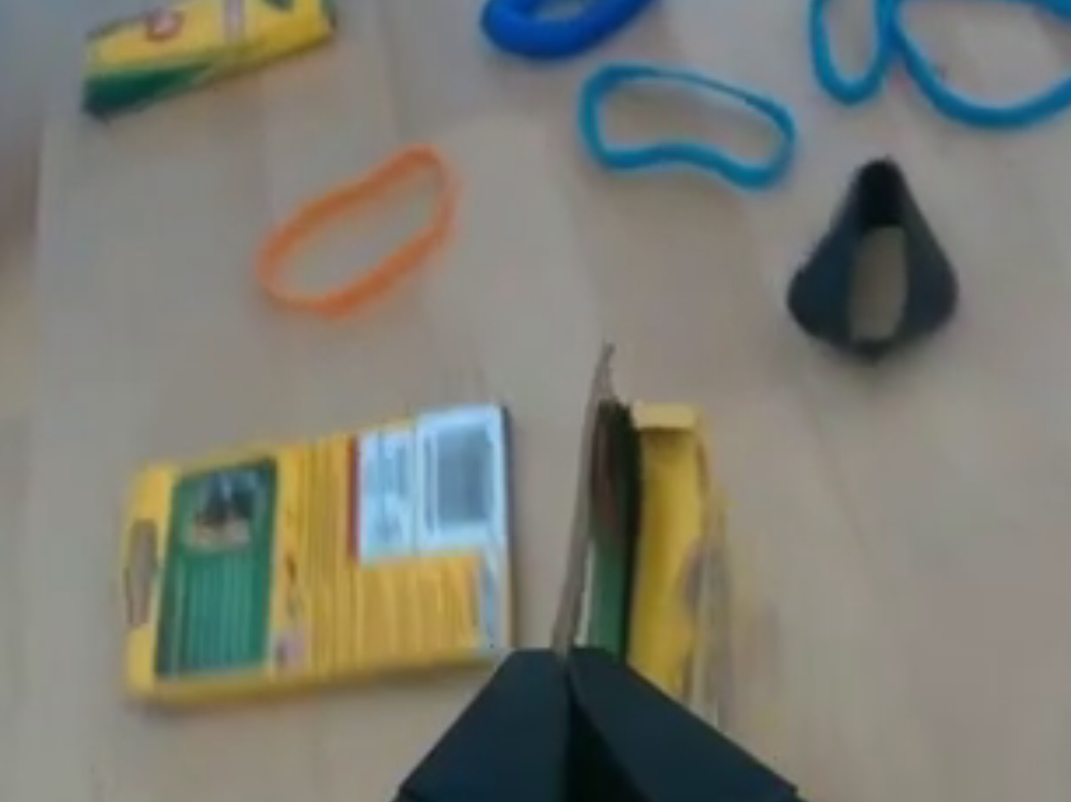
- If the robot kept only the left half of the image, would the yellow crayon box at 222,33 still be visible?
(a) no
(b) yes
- (b) yes
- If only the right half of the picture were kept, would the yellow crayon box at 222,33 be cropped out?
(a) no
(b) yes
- (b) yes
